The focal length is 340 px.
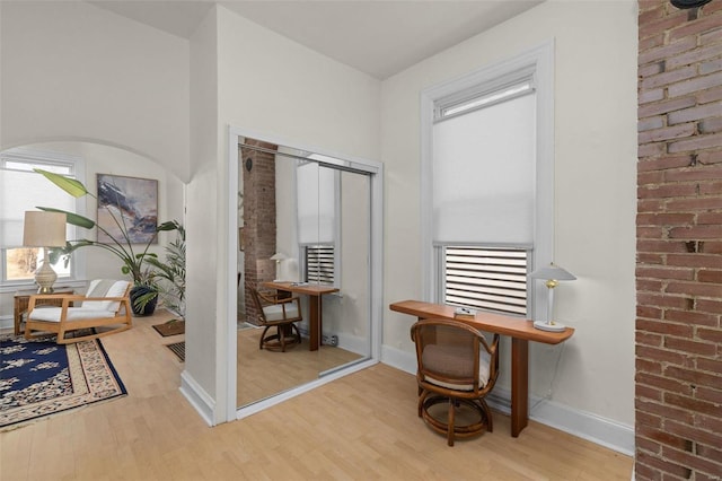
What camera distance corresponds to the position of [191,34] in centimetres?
290

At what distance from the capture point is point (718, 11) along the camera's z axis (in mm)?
1628

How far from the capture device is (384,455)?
214 centimetres

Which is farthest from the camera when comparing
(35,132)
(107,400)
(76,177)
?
(76,177)

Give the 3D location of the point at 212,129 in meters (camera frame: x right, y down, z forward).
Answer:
(-1.14, -0.85, 2.59)

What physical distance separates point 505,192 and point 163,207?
6.47 metres

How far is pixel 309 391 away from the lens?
3.03 metres

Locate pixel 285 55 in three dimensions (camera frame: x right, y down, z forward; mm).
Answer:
(-657, -1615, 2951)

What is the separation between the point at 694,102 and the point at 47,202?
7.80 m

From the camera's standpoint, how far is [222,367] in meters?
2.54

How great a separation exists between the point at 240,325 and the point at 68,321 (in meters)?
3.34

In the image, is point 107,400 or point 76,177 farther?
point 76,177

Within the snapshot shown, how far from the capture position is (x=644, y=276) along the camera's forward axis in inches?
72.9

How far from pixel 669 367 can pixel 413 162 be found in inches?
97.9

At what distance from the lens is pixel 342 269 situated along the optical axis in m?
3.45

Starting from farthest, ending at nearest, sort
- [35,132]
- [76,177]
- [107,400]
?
[76,177] > [107,400] > [35,132]

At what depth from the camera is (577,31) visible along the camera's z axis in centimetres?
237

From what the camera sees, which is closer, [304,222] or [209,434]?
[209,434]

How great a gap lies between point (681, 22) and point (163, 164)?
356 cm

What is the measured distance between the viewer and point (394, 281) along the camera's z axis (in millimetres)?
3631

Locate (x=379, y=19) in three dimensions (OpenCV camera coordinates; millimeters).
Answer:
(152, -1801, 2752)

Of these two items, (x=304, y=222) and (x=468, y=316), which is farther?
(x=304, y=222)

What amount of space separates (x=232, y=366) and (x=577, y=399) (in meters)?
2.52
